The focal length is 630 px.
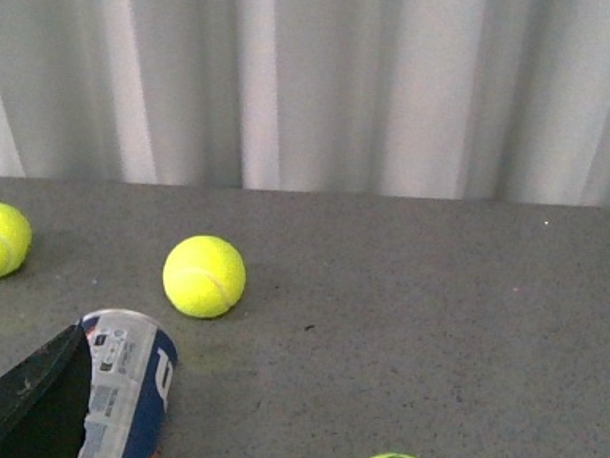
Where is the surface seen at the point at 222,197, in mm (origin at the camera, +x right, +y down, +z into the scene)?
(-92, -36, 703)

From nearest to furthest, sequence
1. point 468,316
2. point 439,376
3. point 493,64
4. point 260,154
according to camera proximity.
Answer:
point 439,376 → point 468,316 → point 493,64 → point 260,154

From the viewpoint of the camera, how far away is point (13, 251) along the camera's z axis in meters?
0.55

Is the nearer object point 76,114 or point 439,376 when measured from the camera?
point 439,376

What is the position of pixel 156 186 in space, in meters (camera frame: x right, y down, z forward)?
(-0.171, -0.049, 0.720)

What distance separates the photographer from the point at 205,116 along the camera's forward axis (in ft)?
2.32

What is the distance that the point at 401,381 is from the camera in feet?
1.55

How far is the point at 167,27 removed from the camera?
62.8cm

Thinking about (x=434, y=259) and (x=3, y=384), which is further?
(x=434, y=259)

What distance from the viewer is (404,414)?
1.470ft

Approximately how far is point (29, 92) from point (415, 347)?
493 millimetres

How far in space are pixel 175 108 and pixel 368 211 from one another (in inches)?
9.35

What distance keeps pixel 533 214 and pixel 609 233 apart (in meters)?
0.08

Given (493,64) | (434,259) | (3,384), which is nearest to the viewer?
(3,384)

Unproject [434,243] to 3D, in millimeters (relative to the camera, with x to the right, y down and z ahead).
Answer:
(129, 14, 635)

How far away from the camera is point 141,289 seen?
559mm

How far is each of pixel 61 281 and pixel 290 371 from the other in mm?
234

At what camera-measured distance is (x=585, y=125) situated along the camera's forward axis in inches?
26.41

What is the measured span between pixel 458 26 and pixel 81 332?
0.59m

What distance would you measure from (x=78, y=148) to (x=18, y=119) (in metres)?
0.08

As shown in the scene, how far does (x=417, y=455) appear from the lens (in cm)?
41.9

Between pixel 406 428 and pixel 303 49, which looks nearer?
pixel 406 428

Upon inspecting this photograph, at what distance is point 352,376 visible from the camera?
1.565ft
